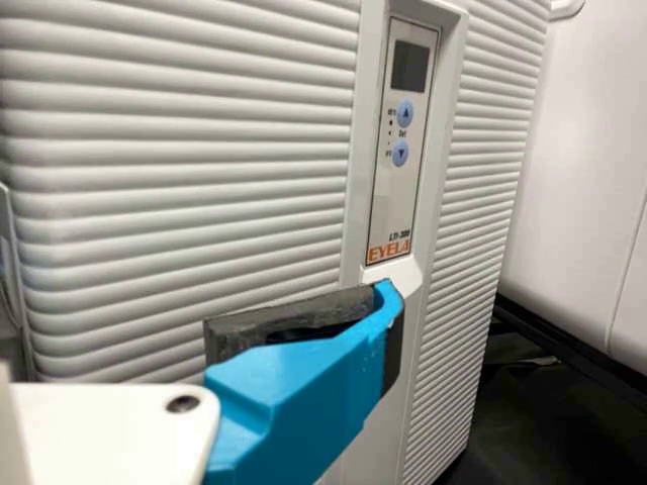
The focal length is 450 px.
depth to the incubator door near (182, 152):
0.146 m
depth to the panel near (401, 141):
0.224 m
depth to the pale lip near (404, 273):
0.253 m
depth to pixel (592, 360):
0.337 m
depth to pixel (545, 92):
0.339 m
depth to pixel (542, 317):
0.371 m
